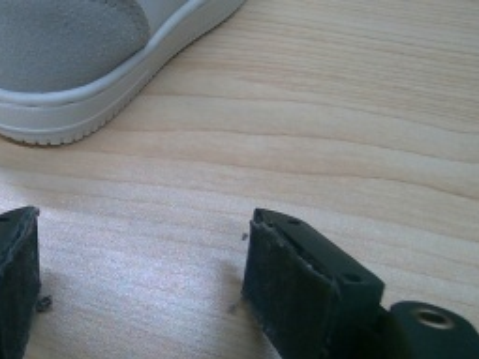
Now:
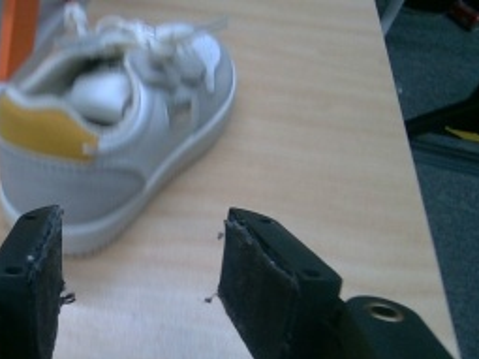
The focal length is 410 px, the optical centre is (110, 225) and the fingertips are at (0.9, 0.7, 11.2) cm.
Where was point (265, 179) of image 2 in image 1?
[307, 54]
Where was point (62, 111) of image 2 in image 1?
out of view
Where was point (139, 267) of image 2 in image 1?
[139, 163]
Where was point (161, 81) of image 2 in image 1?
out of view
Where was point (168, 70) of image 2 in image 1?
out of view
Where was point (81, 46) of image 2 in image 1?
out of view
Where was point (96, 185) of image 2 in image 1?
[77, 17]
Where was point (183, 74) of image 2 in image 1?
out of view
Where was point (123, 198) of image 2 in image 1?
[117, 55]
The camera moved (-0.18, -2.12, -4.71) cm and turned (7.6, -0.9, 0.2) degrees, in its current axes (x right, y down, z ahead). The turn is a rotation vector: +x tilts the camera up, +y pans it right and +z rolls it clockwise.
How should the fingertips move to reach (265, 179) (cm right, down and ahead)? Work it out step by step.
Match in image 1: (307, 54)
Lens distortion: small
Without the rotation = (307, 54) rotated by (-7.6, 0.9, -0.2) degrees = (305, 113)
Parallax in y = 113 - 179 = -66 px
Pixels from centre = 113 - 225 = -112 px
Depth = (focal length * move down - pixels from centre * move ahead) / parallax = (410 * (-2.12) - (-112) * (-4.71)) / (-66) = (-869.2 - 527.52) / (-66) = -1396.72 / (-66) = 21.2 cm
Right of the camera = (x - centre x) * depth / focal length = (265 - 110) * 21.2 / 410 = 8.0 cm
Down from the camera = (y - centre y) * depth / focal length = (179 - 225) * 21.2 / 410 = -2.4 cm
Offset = (right, down, depth) - fingertips = (8.0, -2.4, 21.2) - (0.9, 0.7, 11.2) = (7.1, -3.1, 10.0) cm
Is that point where the fingertips would close? no
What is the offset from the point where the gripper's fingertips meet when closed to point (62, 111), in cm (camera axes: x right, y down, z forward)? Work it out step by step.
Match in image 1: out of view, so can't triangulate
Depth ≈ 14.7 cm
Right of the camera = (x - centre x) * depth / focal length = (62 - 110) * 14.7 / 410 = -1.7 cm
Down from the camera = (y - centre y) * depth / focal length = (111 - 225) * 14.7 / 410 = -4.1 cm
Offset = (right, down, depth) - fingertips = (-1.7, -4.1, 14.7) - (0.9, 0.7, 11.2) = (-2.6, -4.8, 3.5) cm
Is that point where the fingertips would close? no
